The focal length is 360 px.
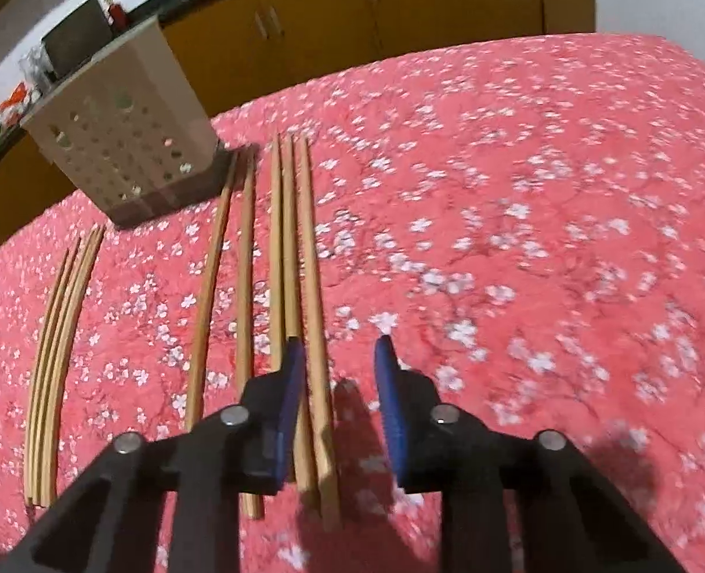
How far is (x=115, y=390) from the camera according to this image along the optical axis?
182 mm

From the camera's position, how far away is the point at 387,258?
0.611ft

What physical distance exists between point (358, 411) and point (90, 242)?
0.311 meters

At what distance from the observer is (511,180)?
0.636 feet

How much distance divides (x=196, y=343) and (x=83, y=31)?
2.041 meters

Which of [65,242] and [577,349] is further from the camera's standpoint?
[65,242]

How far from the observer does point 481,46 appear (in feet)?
1.029

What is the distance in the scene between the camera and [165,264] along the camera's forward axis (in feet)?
0.763

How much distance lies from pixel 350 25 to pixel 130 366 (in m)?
1.359

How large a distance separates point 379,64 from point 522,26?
141.1cm

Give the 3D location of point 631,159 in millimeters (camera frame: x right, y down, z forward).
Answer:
(194, -82, 178)

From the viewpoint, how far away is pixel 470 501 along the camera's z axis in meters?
0.056

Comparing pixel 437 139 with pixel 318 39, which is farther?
pixel 318 39

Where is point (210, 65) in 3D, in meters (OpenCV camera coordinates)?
(-0.530, -0.824, 1.075)

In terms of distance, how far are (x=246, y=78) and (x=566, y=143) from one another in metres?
1.309

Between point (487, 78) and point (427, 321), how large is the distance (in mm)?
249

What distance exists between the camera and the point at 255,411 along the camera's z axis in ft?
0.268

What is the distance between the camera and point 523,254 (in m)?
0.165

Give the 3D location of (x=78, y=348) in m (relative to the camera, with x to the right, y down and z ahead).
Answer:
(-0.208, 0.052, 0.211)

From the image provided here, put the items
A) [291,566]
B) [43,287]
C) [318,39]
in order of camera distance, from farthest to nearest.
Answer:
[318,39]
[43,287]
[291,566]

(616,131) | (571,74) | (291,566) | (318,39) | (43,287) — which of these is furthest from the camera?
(318,39)

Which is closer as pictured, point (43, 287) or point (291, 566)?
point (291, 566)

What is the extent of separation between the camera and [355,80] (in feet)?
1.034
